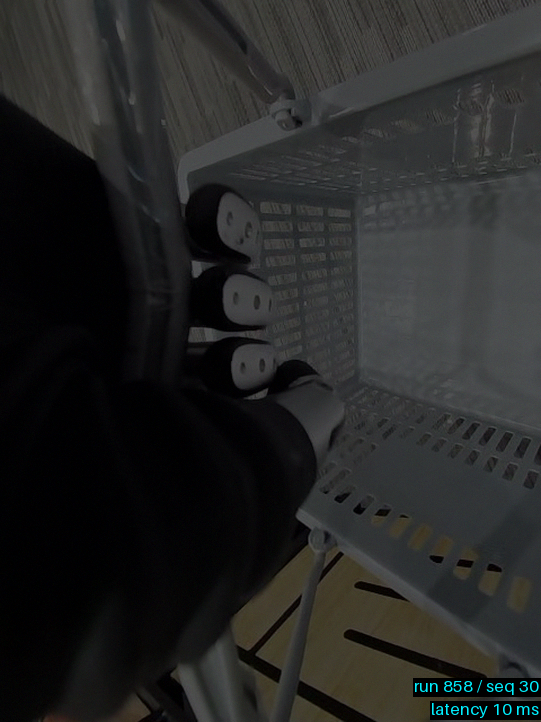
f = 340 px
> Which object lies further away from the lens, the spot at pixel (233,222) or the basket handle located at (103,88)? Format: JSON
{"value": "spot at pixel (233,222)"}
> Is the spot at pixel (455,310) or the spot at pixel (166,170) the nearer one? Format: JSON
{"value": "spot at pixel (166,170)"}
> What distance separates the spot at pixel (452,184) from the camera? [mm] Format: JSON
{"value_mm": 308}
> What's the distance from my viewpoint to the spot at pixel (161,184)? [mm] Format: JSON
{"value_mm": 65}
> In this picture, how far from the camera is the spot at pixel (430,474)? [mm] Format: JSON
{"value_mm": 275}
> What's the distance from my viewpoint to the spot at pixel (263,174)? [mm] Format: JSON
{"value_mm": 233}
